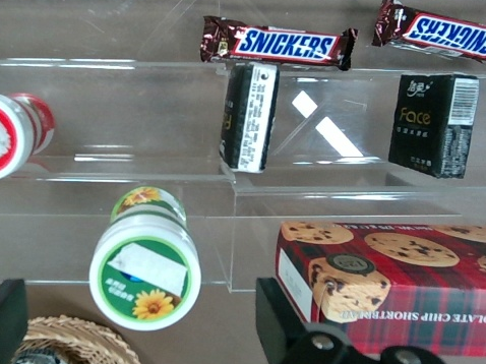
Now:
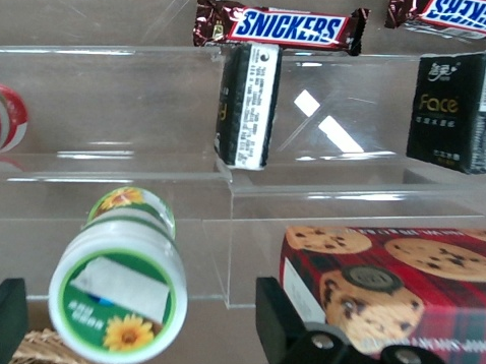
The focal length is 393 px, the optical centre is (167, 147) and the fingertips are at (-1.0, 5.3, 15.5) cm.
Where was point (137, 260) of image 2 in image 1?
[162, 246]
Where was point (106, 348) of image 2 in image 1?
[135, 316]
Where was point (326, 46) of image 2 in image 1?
[320, 61]
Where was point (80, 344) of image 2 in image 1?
[114, 313]
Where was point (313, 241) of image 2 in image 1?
[304, 234]
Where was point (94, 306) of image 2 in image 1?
[126, 282]
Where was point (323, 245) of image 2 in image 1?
[312, 237]
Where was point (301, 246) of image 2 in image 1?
[294, 238]
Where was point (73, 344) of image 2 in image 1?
[108, 313]
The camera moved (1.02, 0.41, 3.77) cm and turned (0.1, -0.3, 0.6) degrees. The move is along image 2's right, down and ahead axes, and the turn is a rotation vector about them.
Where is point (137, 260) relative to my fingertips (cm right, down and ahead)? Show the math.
Same point in image 1: (162, 246)
Lens distortion: small
Without the rotation = (162, 246) rotated by (-0.1, 0.3, -0.6) degrees = (165, 247)
Parallax in x = 165 - 137 = 28 px
Pixels from centre = 165 - 167 = -2 px
Depth = (focal length * move right - pixels from centre * move ahead) / parallax = (393 * 1.02 - (-2) * 3.77) / 28 = (400.86 - (-7.54)) / 28 = 408.4 / 28 = 14.6 cm
Right of the camera = (x - centre x) * depth / focal length = (137 - 167) * 14.6 / 393 = -1.1 cm
Down from the camera = (y - centre y) * depth / focal length = (260 - 147) * 14.6 / 393 = 4.2 cm
Offset = (right, down, depth) - fingertips = (-1.1, 4.2, 14.6) - (-1.0, 5.3, 15.5) = (-0.1, -1.1, -0.9) cm
Would closing now pinch that exact spot? maybe
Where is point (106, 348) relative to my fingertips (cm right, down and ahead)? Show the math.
Same point in image 1: (135, 316)
Lens distortion: small
Without the rotation = (135, 316) rotated by (-0.1, 0.3, -0.6) degrees = (139, 317)
Parallax in x = 139 - 106 = 33 px
Pixels from centre = 139 - 167 = -28 px
Depth = (focal length * move right - pixels from centre * move ahead) / parallax = (393 * 1.02 - (-28) * 3.77) / 33 = (400.86 - (-105.56)) / 33 = 506.42 / 33 = 15.3 cm
Right of the camera = (x - centre x) * depth / focal length = (106 - 167) * 15.3 / 393 = -2.4 cm
Down from the camera = (y - centre y) * depth / focal length = (348 - 147) * 15.3 / 393 = 7.8 cm
Offset = (right, down, depth) - fingertips = (-2.4, 7.8, 15.3) - (-1.0, 5.3, 15.5) = (-1.4, 2.5, -0.2) cm
Would closing now pinch that exact spot? no
